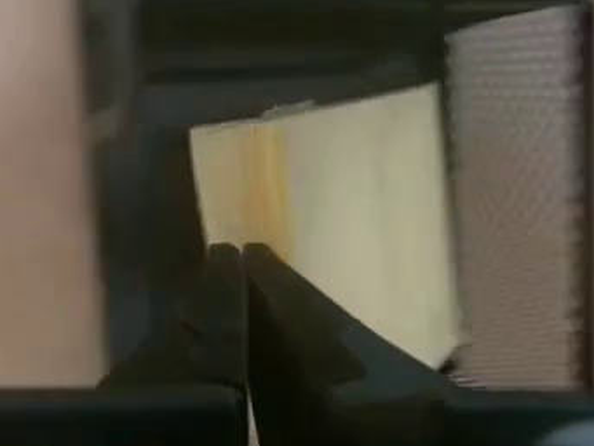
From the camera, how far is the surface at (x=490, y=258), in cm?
15.9 cm
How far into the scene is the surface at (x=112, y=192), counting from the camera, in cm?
13.1 cm
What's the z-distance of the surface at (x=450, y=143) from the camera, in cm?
16.0 cm
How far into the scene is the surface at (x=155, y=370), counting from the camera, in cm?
6.1 cm
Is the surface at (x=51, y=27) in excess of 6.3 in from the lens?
no
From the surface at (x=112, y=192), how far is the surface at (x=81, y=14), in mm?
43 mm
